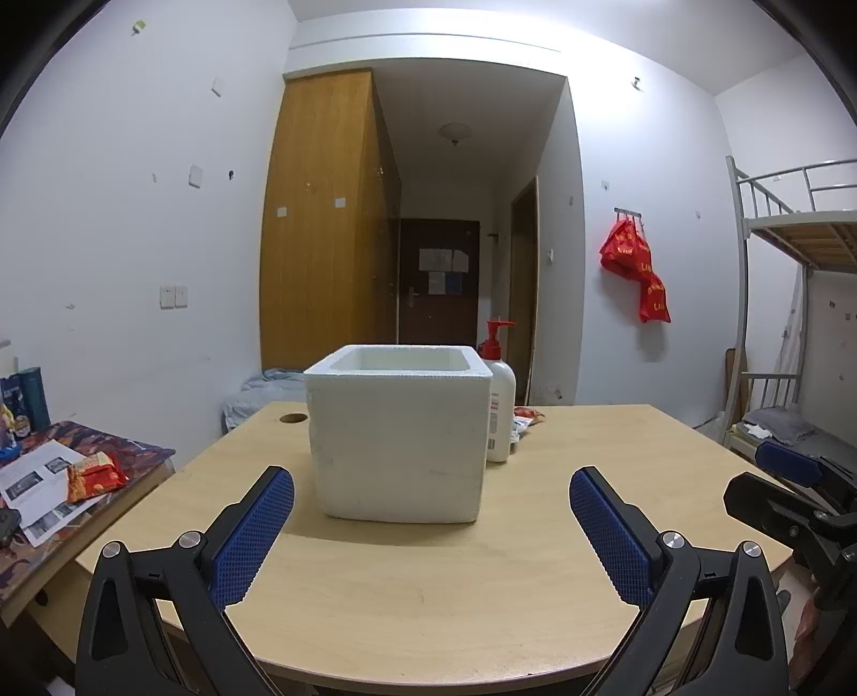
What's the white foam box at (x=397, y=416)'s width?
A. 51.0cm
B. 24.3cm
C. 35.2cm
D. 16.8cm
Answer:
D.
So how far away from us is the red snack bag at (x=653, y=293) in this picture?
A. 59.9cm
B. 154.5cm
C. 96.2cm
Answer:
B.
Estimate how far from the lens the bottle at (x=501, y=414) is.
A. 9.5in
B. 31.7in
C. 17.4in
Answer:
C.
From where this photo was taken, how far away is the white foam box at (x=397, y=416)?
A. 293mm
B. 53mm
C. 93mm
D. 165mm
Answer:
A.
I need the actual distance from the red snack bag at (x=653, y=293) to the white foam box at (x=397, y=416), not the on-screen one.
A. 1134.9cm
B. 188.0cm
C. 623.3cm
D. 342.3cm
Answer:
B.
